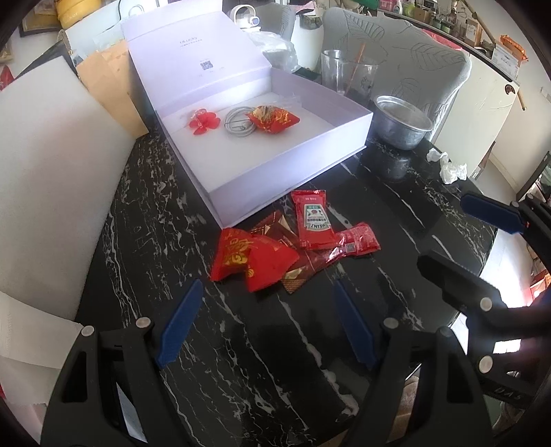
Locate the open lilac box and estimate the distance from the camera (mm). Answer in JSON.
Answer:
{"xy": [292, 172], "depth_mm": 208}

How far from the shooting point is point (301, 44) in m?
0.599

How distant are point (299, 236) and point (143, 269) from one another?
163 mm

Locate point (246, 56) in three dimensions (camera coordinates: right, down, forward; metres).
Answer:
(-0.040, -0.301, 0.300)

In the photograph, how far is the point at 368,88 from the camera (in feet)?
0.772

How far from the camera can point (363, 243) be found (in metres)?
0.181

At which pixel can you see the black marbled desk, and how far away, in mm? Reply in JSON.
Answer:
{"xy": [144, 213], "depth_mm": 230}

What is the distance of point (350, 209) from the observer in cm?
21.4

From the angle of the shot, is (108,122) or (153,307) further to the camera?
(108,122)

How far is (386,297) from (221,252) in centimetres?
15.9

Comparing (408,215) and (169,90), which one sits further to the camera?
(169,90)

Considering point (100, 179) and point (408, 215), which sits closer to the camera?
point (408, 215)

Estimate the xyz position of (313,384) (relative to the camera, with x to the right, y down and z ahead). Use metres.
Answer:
(0.037, 0.132, 0.130)

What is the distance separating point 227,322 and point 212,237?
8.4 centimetres

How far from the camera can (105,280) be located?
18.5cm

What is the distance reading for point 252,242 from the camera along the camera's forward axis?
0.540 feet

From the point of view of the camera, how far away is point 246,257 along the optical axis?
16.1 centimetres

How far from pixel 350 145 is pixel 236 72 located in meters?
0.233

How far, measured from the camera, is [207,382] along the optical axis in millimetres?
135
